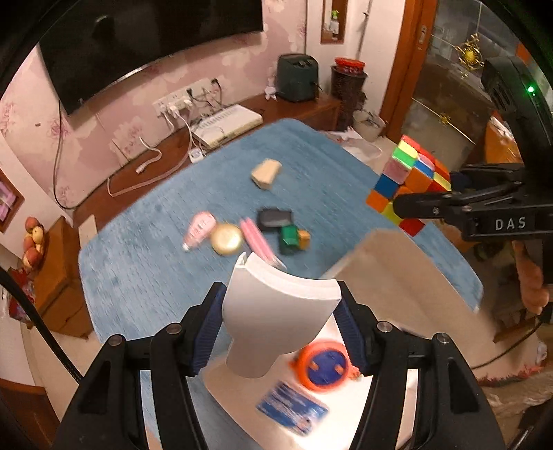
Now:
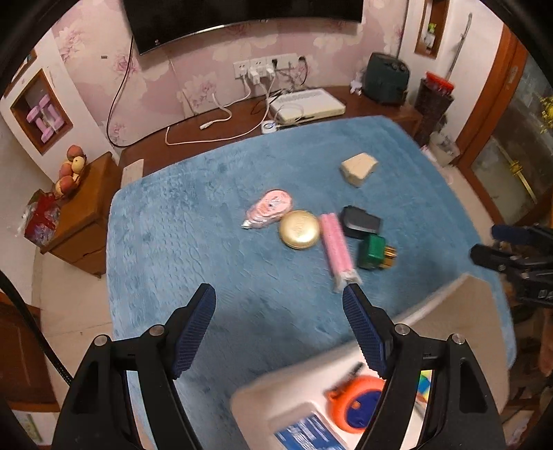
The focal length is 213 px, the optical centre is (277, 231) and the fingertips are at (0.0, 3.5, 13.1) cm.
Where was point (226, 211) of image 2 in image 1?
[169, 242]
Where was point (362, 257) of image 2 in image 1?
[282, 246]
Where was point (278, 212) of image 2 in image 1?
[207, 231]
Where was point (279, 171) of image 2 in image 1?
[203, 196]
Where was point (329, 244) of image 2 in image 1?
[252, 244]
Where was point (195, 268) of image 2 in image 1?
[158, 294]
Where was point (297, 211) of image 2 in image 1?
[222, 225]
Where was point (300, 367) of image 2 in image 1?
[253, 344]
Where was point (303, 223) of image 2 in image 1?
[228, 233]
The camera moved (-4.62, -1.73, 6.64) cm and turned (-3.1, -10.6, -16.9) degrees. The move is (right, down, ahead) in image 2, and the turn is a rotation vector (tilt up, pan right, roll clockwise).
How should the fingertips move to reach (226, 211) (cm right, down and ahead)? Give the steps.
Same point in image 1: (169, 242)
Lens distortion: small
With the camera's turn undone = (169, 242) rotated by (3.1, 10.6, 16.9) degrees = (217, 206)
Disparity in x = 217 - 226 = -9 px, too small to triangulate
Depth by eye ≈ 31.0 cm
Right of the camera ≈ -7.6 cm
Down from the camera ≈ -3.1 cm
Offset = (right, down, depth) - fingertips = (-7.6, -3.1, 31.0) - (0.0, 3.5, 13.1) = (-7.6, -6.6, 17.9) cm
Between the fingers? no
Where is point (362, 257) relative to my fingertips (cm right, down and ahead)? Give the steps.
Same point in image 1: (282, 246)
Lens distortion: too large to triangulate
Depth by eye ≈ 25.0 cm
Right of the camera ≈ 10.7 cm
Down from the camera ≈ 3.2 cm
Offset = (right, down, depth) - fingertips = (10.7, 3.2, 25.0) - (0.0, 3.5, 13.1) = (10.7, -0.3, 11.9) cm
Between the fingers? no
